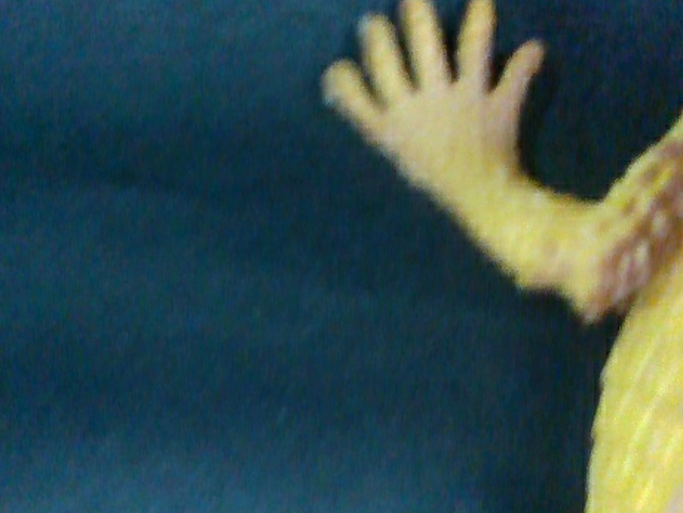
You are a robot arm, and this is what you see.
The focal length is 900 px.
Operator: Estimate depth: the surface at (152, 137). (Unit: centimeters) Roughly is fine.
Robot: Approximately 11 centimeters.
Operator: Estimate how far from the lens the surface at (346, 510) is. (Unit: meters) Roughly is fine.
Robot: About 0.11 meters from the camera.
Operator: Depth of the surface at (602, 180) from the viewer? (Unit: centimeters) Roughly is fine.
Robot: The camera is 11 centimeters from the surface at (602, 180).
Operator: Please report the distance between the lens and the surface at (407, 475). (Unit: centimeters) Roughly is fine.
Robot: The depth is 11 centimeters.
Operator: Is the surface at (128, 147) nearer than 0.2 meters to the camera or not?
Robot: Yes.
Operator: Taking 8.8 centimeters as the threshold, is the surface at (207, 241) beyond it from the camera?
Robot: Yes.
